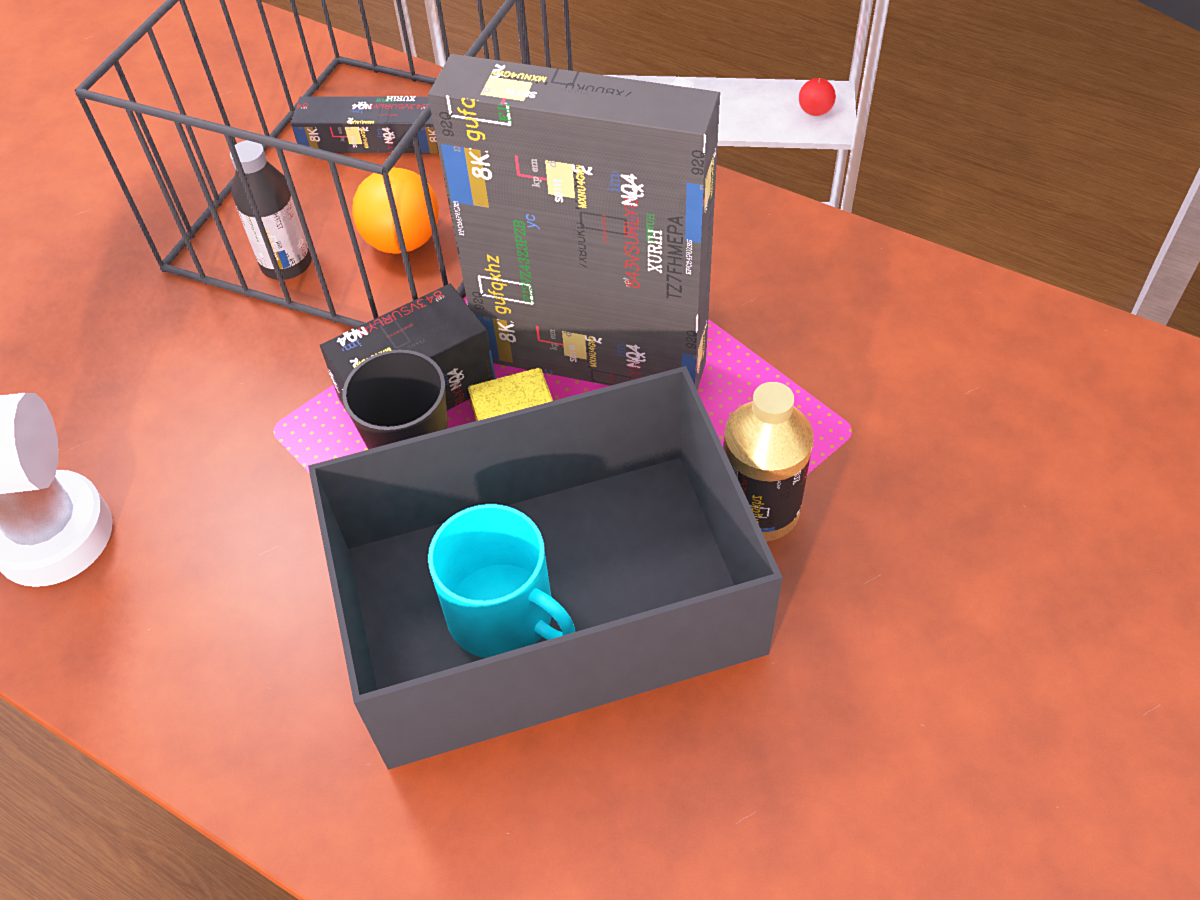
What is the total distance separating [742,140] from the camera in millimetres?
2182

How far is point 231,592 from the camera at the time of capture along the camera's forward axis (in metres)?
0.956

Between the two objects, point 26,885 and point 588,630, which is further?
point 26,885

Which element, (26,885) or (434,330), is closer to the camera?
(434,330)

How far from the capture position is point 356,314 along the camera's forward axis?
1131 mm

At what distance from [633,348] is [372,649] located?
0.334 meters

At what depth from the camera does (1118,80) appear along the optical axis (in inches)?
107.98

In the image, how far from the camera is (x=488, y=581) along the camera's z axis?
0.944 m

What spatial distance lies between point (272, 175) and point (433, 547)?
42.9cm

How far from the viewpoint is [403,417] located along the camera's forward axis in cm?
100.3

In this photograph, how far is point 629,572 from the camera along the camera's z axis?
0.949m

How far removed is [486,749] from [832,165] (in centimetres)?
203.1

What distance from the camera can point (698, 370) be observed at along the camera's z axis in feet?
3.398

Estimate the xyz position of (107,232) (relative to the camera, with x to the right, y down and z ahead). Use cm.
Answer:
(-50.9, -22.5, 121.2)

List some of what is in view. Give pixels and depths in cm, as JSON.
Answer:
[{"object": "bottle", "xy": [271, 213], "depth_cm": 109.4}, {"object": "box", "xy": [581, 215], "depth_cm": 90.3}]

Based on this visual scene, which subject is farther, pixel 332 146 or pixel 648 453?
pixel 332 146

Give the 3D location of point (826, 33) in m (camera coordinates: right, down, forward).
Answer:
(0.559, -1.027, 2.891)

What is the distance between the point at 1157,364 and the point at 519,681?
0.654 m
